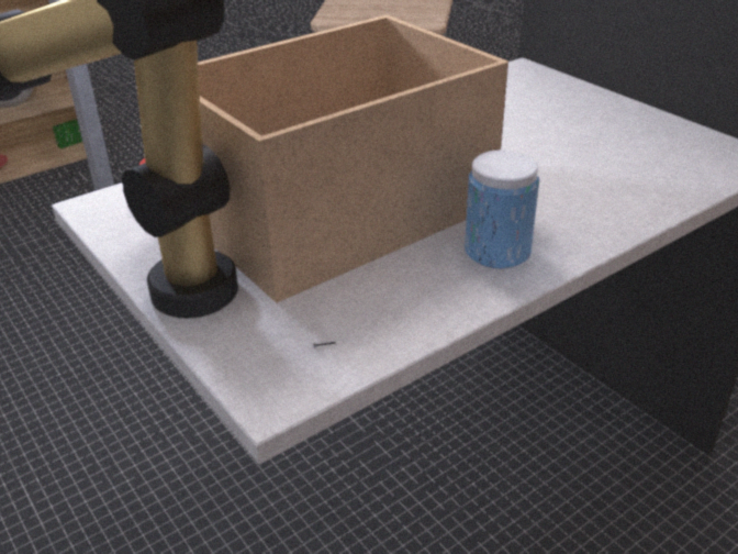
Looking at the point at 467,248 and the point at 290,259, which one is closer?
the point at 290,259

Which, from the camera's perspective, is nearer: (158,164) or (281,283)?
(158,164)

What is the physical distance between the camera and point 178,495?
63.12 inches

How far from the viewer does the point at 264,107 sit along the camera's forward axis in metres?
1.15

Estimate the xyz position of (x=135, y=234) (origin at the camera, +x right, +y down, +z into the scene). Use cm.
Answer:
(-33.0, -6.0, 113.2)

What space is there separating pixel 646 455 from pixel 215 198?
1156mm

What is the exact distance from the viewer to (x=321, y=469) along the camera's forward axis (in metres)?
1.65

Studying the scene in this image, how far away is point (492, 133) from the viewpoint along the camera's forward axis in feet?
3.60

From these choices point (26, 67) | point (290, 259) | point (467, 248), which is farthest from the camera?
point (467, 248)

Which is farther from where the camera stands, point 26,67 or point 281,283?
point 281,283

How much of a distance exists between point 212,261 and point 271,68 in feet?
1.06

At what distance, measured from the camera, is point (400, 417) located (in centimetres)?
176.9

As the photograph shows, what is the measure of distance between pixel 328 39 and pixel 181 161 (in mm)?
399

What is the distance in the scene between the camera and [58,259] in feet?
7.58

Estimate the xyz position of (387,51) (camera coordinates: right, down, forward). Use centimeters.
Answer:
(2.8, -35.1, 124.1)

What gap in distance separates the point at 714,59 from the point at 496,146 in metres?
0.49

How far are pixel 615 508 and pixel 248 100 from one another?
3.432ft

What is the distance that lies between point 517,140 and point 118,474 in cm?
104.3

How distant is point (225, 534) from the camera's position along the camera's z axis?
59.97 inches

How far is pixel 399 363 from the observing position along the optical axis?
89.7 centimetres

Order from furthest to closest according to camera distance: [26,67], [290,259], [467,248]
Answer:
[467,248]
[290,259]
[26,67]

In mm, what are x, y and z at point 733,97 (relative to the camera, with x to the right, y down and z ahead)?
(608, -300, 1328)

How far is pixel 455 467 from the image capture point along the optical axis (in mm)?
1647
